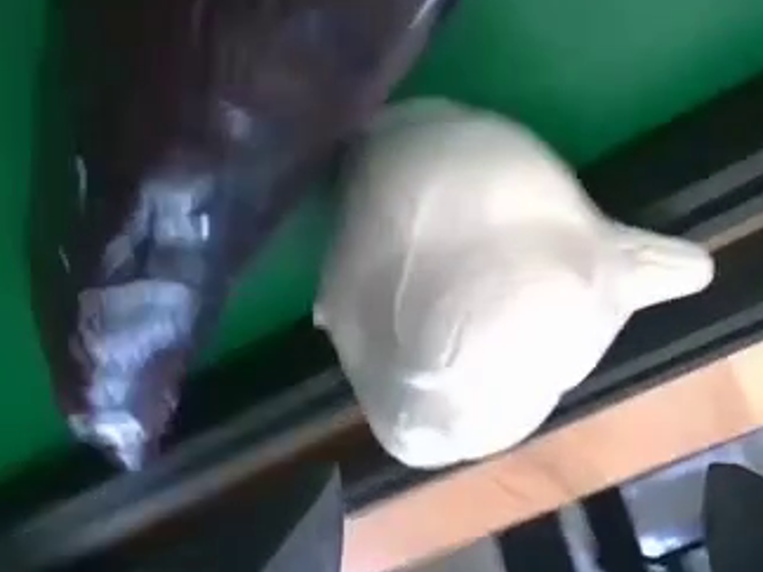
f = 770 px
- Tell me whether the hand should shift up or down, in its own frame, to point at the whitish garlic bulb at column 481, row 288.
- up
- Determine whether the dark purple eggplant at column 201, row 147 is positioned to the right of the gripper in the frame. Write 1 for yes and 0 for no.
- 0
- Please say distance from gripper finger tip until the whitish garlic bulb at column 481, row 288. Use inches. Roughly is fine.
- 1 inch
